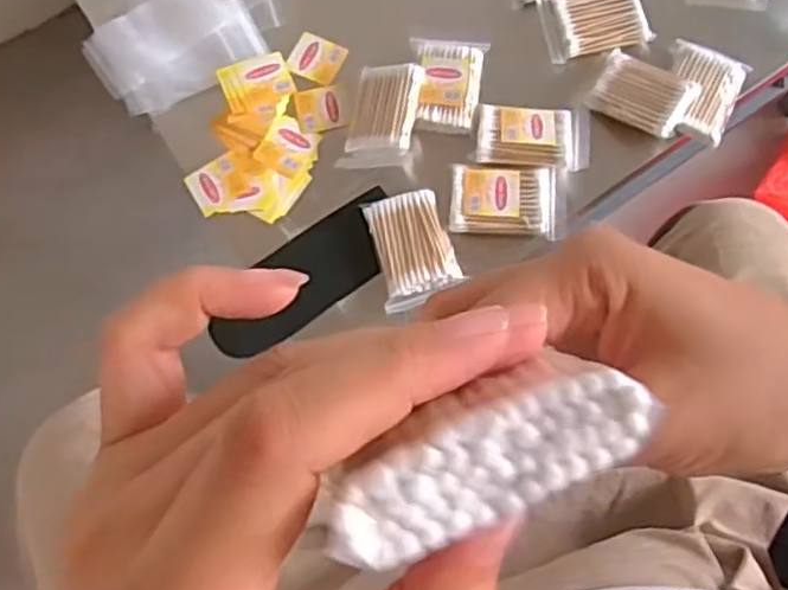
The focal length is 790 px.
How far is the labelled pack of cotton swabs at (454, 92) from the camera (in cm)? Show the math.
Edges: (449, 40), (449, 134)
Physical size ≈ 7.7 cm
Size in the image = 134 - 40 = 94 px
Depth = focal length * physical size / size in the image = 790 * 7.7 / 94 = 64.7 cm
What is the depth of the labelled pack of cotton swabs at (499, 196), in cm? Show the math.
Edges: (450, 198), (563, 203)
Physical size ≈ 8.9 cm
Size in the image = sqrt((563 - 450)^2 + (203 - 198)^2) = 113 px
Depth = focal length * physical size / size in the image = 790 * 8.9 / 113 = 62.2 cm
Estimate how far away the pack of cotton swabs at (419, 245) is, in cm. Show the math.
Edges: (385, 198), (424, 302)
Physical size ≈ 8.5 cm
Size in the image = sqrt((424 - 385)^2 + (302 - 198)^2) = 111 px
Depth = focal length * physical size / size in the image = 790 * 8.5 / 111 = 60.5 cm
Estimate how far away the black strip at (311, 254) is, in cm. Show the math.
Edges: (209, 323), (386, 197)
Physical size ≈ 16.5 cm
Size in the image = sqrt((386 - 209)^2 + (323 - 197)^2) = 217 px
Depth = focal length * physical size / size in the image = 790 * 16.5 / 217 = 60.1 cm
